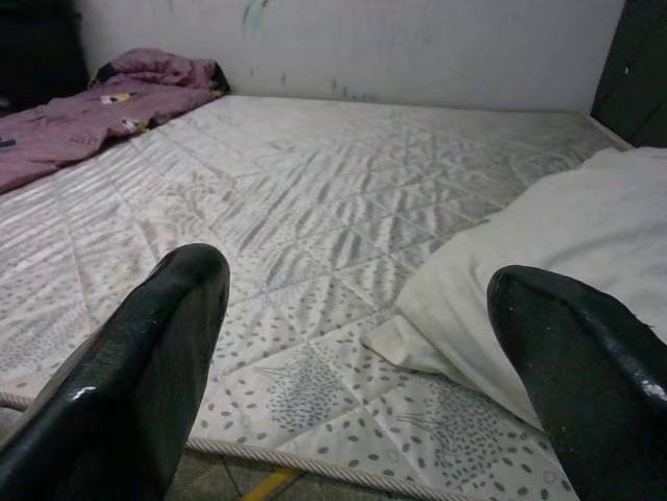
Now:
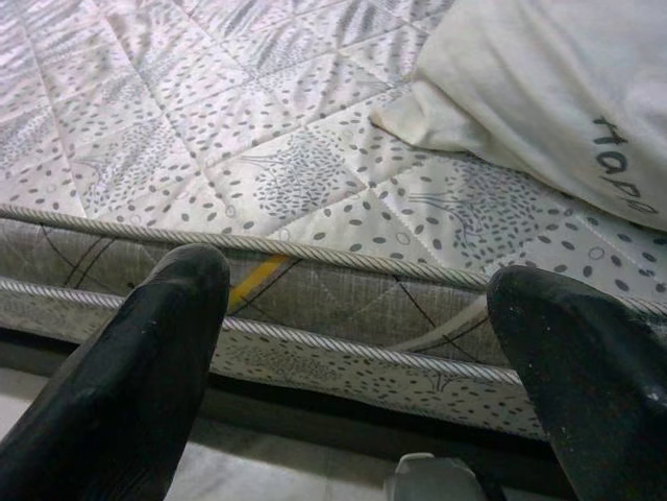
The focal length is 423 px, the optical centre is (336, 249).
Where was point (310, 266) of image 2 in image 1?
[314, 479]
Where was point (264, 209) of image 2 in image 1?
[275, 421]
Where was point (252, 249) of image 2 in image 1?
[264, 460]
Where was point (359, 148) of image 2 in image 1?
[353, 367]
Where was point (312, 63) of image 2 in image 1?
[311, 282]
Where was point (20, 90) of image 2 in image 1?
[58, 283]
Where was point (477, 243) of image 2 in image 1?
[454, 463]
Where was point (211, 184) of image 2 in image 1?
[227, 392]
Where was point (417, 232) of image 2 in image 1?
[404, 450]
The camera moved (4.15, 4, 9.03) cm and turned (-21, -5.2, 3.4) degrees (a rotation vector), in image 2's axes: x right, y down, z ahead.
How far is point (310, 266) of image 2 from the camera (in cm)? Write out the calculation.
In image 1: (314, 479)
Lens distortion: small
Corrected for the turn = (314, 479) rotated by (21, 5.2, -3.4) degrees = (361, 305)
Disparity in x = 361 - 310 = 51 px
Pixels from centre = 361 - 336 = 25 px
Depth = (focal length * move right - pixels from centre * move ahead) / disparity = (423 * 4.15 - 25 * 9.03) / 51 = (1755.45 - 225.75) / 51 = 1529.7 / 51 = 30.0 cm
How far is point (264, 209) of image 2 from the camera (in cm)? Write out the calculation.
In image 1: (275, 421)
Lens distortion: small
Corrected for the turn = (275, 421) rotated by (21, 5.2, -3.4) degrees = (322, 259)
Disparity in x = 322 - 264 = 58 px
Pixels from centre = 322 - 336 = -14 px
Depth = (focal length * move right - pixels from centre * move ahead) / disparity = (423 * 4.15 - (-14) * 9.03) / 58 = (1755.45 - (-126.42)) / 58 = 1881.87 / 58 = 32.4 cm
